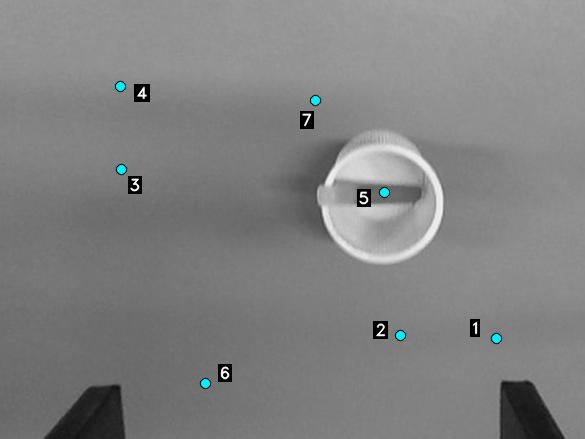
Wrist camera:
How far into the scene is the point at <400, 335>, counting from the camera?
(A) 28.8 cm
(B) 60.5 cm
B
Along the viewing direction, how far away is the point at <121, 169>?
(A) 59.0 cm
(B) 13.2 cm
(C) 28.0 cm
A
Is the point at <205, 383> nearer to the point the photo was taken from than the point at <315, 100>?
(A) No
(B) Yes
A
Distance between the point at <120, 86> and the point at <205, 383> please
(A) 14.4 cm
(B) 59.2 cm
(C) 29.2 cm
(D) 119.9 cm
C
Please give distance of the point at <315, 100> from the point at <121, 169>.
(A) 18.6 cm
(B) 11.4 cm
A
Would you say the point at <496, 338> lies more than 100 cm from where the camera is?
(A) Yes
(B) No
B
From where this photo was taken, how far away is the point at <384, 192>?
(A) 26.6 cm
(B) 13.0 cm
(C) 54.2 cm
C
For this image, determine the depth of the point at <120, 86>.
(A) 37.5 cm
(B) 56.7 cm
B
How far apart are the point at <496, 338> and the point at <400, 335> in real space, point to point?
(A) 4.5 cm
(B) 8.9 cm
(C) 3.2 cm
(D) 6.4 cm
B
